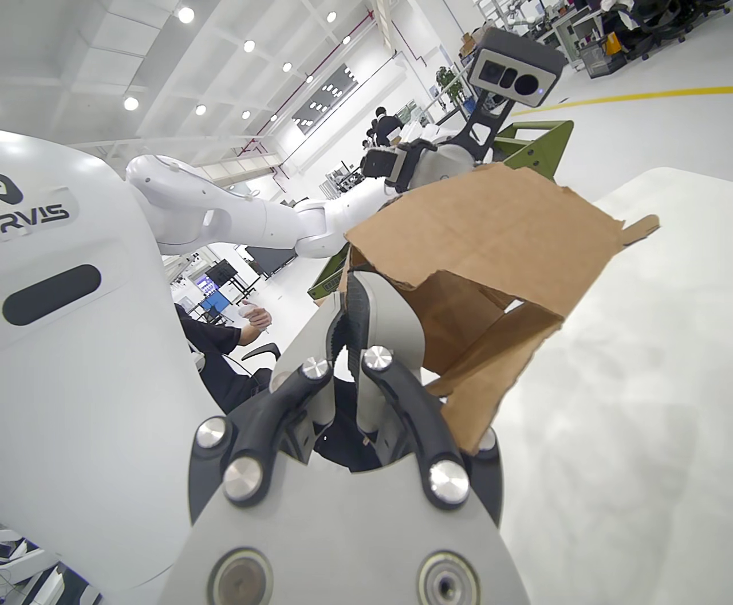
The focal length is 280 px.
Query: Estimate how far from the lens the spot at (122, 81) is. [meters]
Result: 3.613
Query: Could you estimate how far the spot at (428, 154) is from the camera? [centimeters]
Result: 23.4
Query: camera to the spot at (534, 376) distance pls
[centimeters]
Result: 37.1
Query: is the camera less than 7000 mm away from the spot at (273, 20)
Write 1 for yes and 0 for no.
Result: 1
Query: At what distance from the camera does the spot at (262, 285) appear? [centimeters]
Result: 535.8
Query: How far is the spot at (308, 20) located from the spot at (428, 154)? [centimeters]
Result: 684.2
